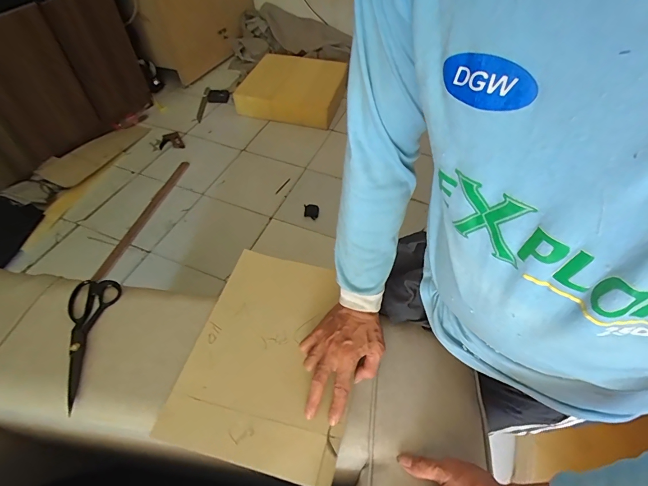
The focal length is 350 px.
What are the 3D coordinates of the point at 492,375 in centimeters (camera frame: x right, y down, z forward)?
(22.3, 17.5, 46.9)

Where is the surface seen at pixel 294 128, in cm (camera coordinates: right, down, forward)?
(-17.5, -67.3, 207.4)

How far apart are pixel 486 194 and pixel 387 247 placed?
0.245 meters

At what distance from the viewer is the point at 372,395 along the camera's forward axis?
52.3 cm

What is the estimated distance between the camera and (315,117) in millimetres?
2131

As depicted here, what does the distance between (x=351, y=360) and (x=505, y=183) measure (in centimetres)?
34.8

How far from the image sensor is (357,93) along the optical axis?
0.354m

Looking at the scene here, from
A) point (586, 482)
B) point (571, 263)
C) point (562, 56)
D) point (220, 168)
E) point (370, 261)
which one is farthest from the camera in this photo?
point (220, 168)

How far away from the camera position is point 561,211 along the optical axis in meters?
0.206

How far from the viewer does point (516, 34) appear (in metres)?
0.178

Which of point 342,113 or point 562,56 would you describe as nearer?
point 562,56

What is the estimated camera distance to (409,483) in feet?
1.524

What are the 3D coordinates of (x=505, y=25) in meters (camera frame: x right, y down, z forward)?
(0.095, -0.114, 0.180)

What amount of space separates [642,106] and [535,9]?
2.66 inches

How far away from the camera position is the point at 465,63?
20.5cm

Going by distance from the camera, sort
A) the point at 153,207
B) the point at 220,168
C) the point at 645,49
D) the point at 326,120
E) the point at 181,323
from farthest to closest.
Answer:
the point at 326,120 > the point at 220,168 > the point at 153,207 > the point at 181,323 > the point at 645,49

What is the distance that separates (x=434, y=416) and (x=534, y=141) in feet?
1.446

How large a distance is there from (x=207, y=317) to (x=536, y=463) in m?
0.971

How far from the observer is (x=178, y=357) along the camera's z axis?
1.846 feet

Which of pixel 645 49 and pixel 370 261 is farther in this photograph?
pixel 370 261

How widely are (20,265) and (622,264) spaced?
74.57 inches

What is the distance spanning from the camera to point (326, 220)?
1.660m
